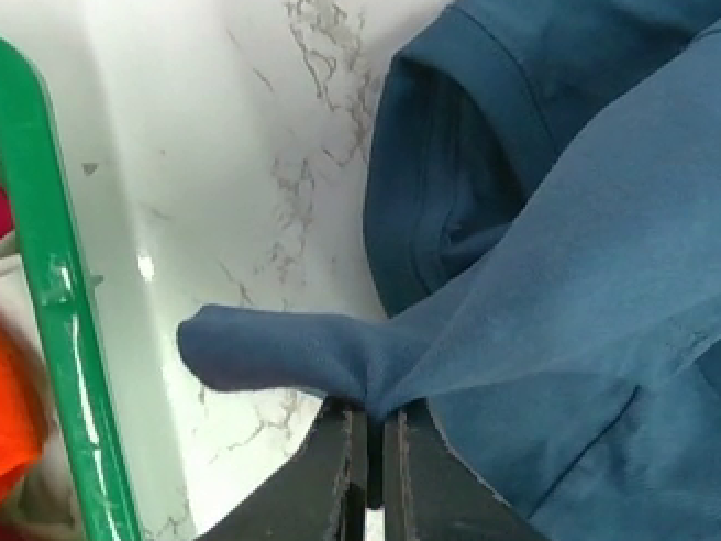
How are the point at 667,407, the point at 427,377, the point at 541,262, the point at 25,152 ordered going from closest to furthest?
the point at 427,377 → the point at 541,262 → the point at 25,152 → the point at 667,407

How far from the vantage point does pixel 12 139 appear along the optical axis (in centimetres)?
18.7

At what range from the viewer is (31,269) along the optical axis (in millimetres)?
190

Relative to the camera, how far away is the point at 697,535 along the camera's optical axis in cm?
24.8

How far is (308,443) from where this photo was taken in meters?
0.114

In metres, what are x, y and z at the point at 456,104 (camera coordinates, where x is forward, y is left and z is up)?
(0.259, -0.029, 0.050)

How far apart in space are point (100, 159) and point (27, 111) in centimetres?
6.3

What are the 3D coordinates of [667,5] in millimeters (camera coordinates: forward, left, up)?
(265, -95, 82)

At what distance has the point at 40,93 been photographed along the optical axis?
0.615 ft

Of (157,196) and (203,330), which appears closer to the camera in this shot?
(203,330)

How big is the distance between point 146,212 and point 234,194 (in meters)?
0.026

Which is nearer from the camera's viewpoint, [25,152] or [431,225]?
[25,152]

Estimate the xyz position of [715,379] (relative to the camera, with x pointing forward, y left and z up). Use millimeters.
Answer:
(249, -104, -32)

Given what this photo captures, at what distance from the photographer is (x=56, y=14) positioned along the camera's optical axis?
24.5 centimetres

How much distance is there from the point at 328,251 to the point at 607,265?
4.52 inches

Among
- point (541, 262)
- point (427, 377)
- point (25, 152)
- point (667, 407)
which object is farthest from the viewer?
point (667, 407)

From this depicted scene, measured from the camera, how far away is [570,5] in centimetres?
26.1

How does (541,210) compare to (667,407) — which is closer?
(541,210)

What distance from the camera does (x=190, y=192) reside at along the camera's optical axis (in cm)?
25.5

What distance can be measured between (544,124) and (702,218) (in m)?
0.091

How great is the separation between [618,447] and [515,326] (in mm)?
115

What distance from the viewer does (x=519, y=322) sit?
15.0cm

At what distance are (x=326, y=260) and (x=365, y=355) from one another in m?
0.125
